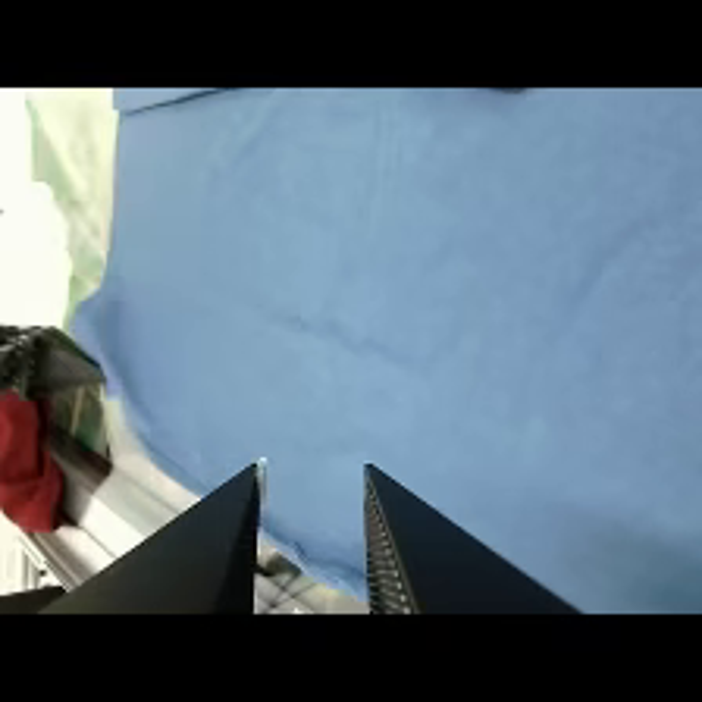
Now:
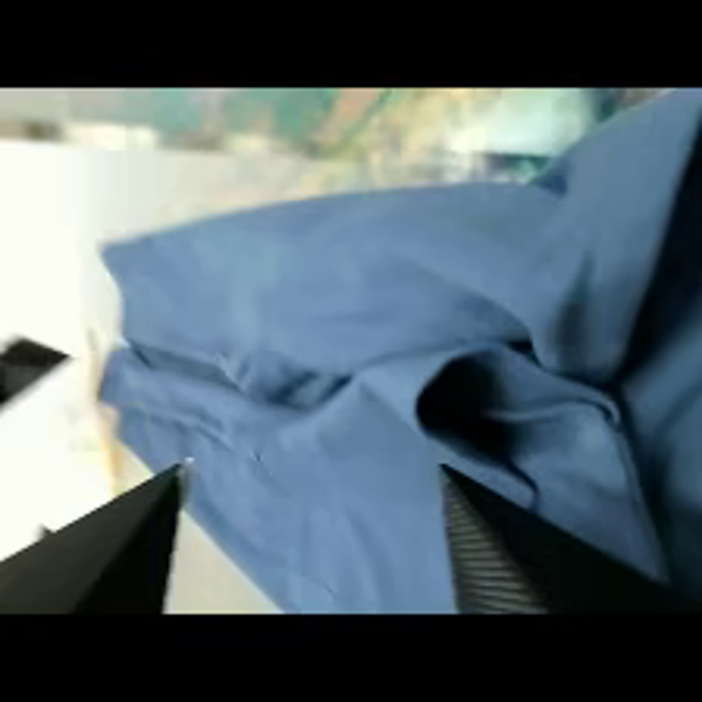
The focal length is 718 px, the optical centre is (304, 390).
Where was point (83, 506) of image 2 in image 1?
[21, 296]
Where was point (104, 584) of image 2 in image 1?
on the gripper
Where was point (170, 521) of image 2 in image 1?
on the gripper
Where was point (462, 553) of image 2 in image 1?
on the gripper
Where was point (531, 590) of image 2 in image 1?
on the gripper
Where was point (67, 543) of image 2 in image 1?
on the gripper
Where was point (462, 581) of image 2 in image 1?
on the gripper
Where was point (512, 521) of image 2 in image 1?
on the gripper
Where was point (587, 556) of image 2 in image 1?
on the gripper
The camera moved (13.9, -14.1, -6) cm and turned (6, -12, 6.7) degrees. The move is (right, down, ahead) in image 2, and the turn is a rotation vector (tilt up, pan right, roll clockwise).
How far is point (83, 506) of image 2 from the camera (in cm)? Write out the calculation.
In image 1: (21, 296)
Lens distortion: small
Without the rotation = (21, 296) rotated by (-6, 12, -6.7) degrees = (181, 398)
Disparity in y = 398 - 506 = -108 px
Pixels from centre = 398 - 390 = 8 px
Depth = (focal length * move down - pixels from centre * move ahead) / disparity = (718 * (-14.1) - 8 * (-6)) / (-108) = (-10123.8 - (-48)) / (-108) = -10075.8 / (-108) = 93.3 cm
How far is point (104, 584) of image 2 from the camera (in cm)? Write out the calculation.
In image 1: it moves with the camera, so can't triangulate
Estimated depth ~ 14.3 cm
